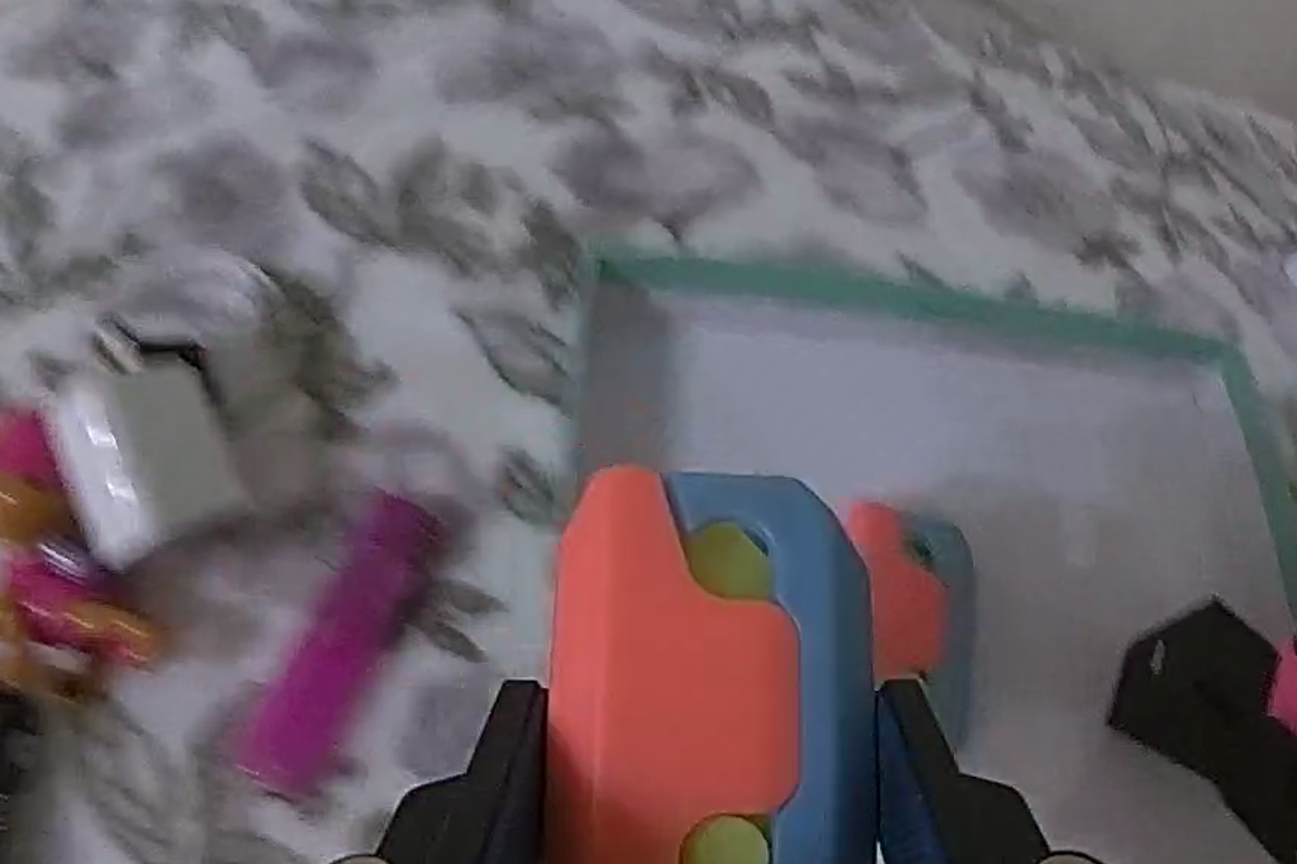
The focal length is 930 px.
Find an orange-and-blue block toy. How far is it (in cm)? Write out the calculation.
Pixel: (709, 696)
Edges: (546, 744), (873, 748)
Size in pixels = √((873 - 546)² + (748 - 744)²) = 327 px
True size ≈ 4.0 cm
Depth = focal length · true size / size in pixels = 930 · 4.0 / 327 = 11.4 cm
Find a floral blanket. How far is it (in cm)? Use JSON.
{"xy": [66, 145], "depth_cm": 27.7}
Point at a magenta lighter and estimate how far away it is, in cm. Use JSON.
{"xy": [292, 736], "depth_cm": 19.8}
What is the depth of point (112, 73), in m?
0.298
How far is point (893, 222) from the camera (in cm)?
32.8
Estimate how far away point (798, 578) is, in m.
0.114
